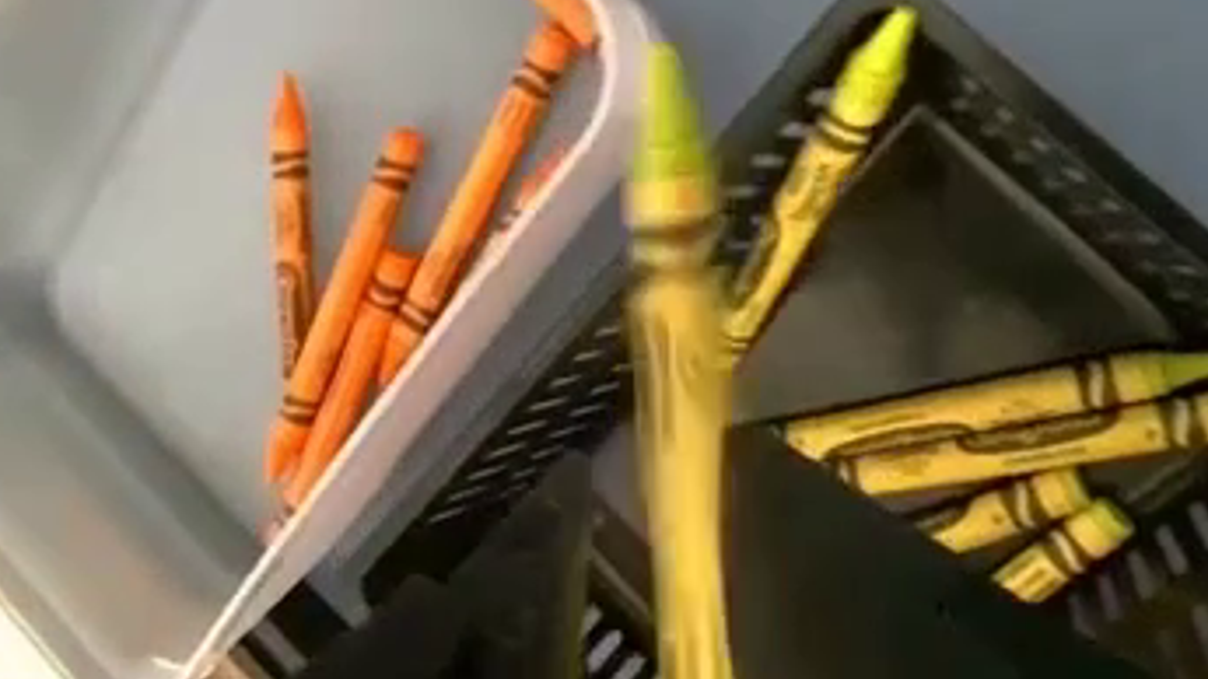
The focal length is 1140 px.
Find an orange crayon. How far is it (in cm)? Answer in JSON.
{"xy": [404, 145], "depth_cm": 25.1}
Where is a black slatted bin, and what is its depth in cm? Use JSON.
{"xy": [1003, 260], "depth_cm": 21.0}
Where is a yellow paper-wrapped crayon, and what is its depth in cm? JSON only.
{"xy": [1125, 379], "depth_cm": 19.7}
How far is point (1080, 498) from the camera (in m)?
0.21
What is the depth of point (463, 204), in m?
0.24
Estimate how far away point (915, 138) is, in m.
0.21
